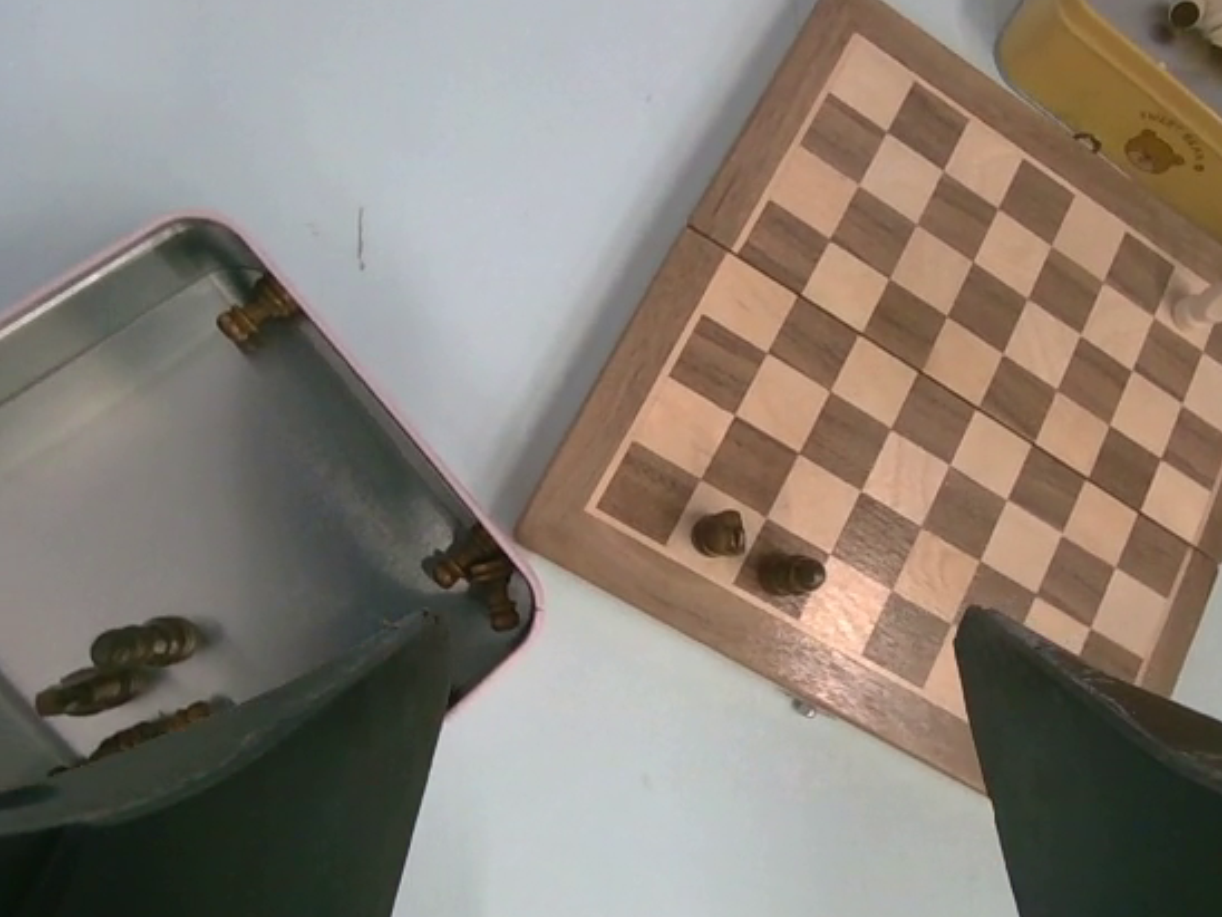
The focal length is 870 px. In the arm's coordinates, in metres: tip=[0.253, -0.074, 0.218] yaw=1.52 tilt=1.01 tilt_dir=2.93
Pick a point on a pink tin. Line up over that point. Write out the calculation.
Pink tin: at (237, 433)
Spot straight below the gripper: (582, 608)
Offset right in the image ≈ -0.128 m
Offset up in the image ≈ 0.065 m
Image right, in the arm's axes = (cos(yaw), sin(yaw)) = (cos(1.52), sin(1.52)) = (0.051, 0.999)
Image up, in the arm's axes = (-sin(yaw), cos(yaw)) = (-0.999, 0.051)
Move = offset right · image right + offset up · image up = -0.128 · (0.051, 0.999) + 0.065 · (-0.999, 0.051) = (-0.071, -0.125) m
New position = tip + move = (0.253, -0.074) + (-0.071, -0.125) = (0.182, -0.199) m
Length of the move = √((-0.071)² + (-0.125)²) = 0.144 m
Already lined up (within 0.02 m)? 0.144 ≥ 0.02, so no
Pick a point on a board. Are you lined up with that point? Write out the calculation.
Board: at (928, 389)
Spot straight below the gripper: (582, 608)
Offset right in the image ≈ 0.142 m
Offset up in the image ≈ 0.090 m
Image right, in the arm's axes = (cos(yaw), sin(yaw)) = (cos(1.52), sin(1.52)) = (0.051, 0.999)
Image up, in the arm's axes = (-sin(yaw), cos(yaw)) = (-0.999, 0.051)
Move = offset right · image right + offset up · image up = 0.142 · (0.051, 0.999) + 0.090 · (-0.999, 0.051) = (-0.083, 0.146) m
New position = tip + move = (0.253, -0.074) + (-0.083, 0.146) = (0.170, 0.072) m
Length of the move = √((-0.083)² + 0.146²) = 0.168 m
Lined up (within 0.02 m)? 0.168 ≥ 0.02, so no
